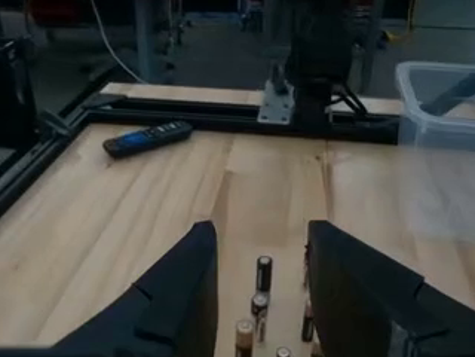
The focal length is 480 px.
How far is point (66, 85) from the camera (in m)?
3.150
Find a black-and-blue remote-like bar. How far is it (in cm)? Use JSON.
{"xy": [150, 137], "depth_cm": 72.4}
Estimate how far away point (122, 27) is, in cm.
320.0
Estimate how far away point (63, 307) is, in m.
0.454
